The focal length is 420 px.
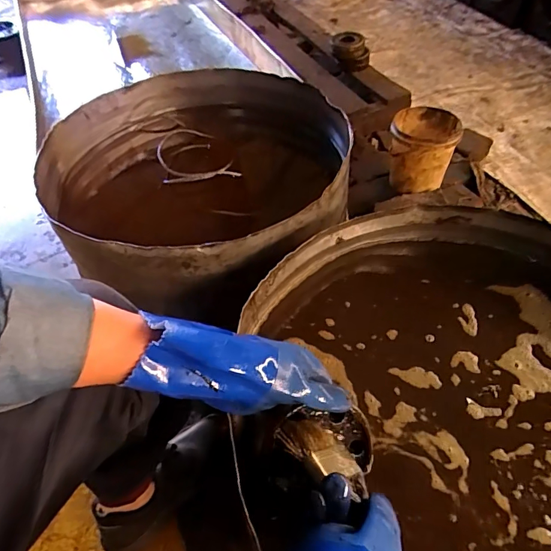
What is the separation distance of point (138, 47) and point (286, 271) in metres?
1.480

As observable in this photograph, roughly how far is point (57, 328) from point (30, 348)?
2.3cm

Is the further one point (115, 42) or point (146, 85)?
point (115, 42)

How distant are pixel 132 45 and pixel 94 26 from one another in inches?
10.21

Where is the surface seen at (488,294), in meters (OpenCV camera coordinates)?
(0.288, 0.026, 0.551)

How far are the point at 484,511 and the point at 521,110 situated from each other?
118.1 cm

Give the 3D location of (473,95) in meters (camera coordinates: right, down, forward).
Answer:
(0.589, -0.532, 1.244)

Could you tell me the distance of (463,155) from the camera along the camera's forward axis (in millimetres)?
1054

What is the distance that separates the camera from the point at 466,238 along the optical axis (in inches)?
23.52

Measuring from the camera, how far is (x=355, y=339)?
0.524 meters

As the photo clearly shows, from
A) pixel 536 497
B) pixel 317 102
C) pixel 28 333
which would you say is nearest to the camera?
pixel 28 333

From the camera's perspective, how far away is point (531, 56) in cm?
128.1

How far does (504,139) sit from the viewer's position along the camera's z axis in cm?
113.2

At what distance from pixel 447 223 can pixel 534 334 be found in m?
0.187

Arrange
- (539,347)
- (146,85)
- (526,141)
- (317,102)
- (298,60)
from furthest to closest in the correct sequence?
1. (298,60)
2. (526,141)
3. (146,85)
4. (317,102)
5. (539,347)

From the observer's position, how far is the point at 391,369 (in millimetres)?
493

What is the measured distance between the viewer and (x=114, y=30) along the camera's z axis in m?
1.764

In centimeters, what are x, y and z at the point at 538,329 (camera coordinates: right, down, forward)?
(33.2, 6.8, 51.1)

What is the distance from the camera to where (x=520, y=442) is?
429 mm

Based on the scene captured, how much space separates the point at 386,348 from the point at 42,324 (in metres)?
0.373

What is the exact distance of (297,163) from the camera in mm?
1026

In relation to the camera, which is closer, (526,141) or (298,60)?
(526,141)

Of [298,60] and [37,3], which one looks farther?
[37,3]
